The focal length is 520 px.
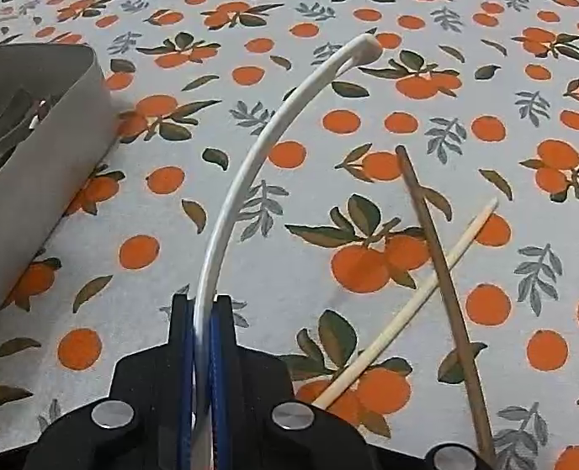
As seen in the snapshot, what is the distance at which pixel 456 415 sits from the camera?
18.5 cm

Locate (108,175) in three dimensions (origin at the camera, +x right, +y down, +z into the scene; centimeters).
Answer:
(-10.2, -3.3, 28.0)

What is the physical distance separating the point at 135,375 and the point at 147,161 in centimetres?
21.3

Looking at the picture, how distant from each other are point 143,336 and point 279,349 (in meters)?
0.06

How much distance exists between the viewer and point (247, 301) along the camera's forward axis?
0.22 m

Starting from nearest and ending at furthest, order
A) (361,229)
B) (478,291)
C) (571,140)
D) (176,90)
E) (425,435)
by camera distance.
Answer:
1. (425,435)
2. (478,291)
3. (361,229)
4. (571,140)
5. (176,90)

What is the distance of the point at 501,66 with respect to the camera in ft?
1.05

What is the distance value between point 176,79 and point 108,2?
0.590 ft

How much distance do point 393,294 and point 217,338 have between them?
131 mm

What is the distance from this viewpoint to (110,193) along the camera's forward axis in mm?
271

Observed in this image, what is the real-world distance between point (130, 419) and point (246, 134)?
0.768 feet

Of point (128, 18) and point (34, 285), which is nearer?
point (34, 285)

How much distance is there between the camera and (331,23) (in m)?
0.37

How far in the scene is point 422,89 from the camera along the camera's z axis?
1.014ft

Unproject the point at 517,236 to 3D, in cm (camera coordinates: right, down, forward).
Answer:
(11.1, 0.3, 23.5)

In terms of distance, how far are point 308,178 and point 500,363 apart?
0.439ft

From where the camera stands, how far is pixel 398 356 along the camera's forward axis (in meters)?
0.20

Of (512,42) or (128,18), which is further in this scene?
(128,18)

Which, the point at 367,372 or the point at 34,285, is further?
the point at 34,285

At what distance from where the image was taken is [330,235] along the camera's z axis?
24.4cm

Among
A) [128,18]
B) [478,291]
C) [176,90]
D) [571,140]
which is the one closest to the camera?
[478,291]

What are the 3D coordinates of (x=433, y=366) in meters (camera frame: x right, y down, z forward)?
(0.059, 0.053, 0.199)

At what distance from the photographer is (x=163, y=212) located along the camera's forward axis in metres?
0.26
